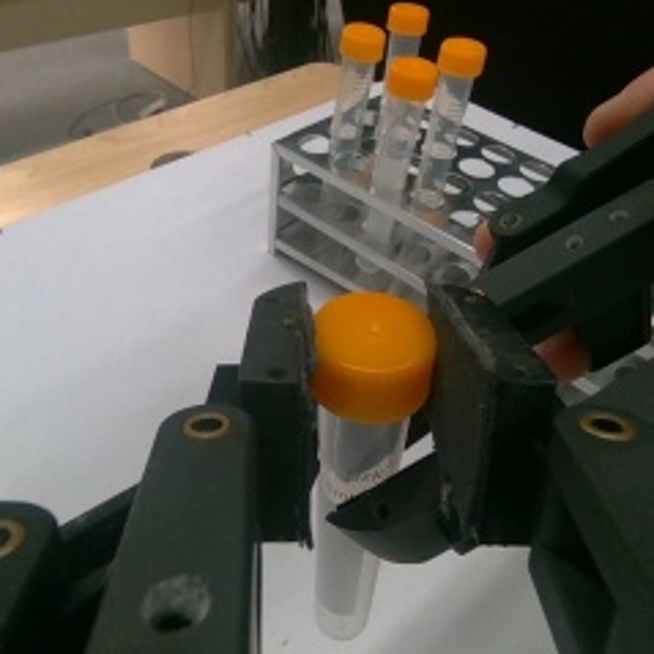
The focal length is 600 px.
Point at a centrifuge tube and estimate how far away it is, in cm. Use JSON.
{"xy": [461, 50], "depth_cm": 27.2}
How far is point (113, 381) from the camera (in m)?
0.284
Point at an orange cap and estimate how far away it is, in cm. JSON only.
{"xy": [373, 329], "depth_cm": 8.9}
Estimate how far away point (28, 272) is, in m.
0.332
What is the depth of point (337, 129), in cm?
31.5
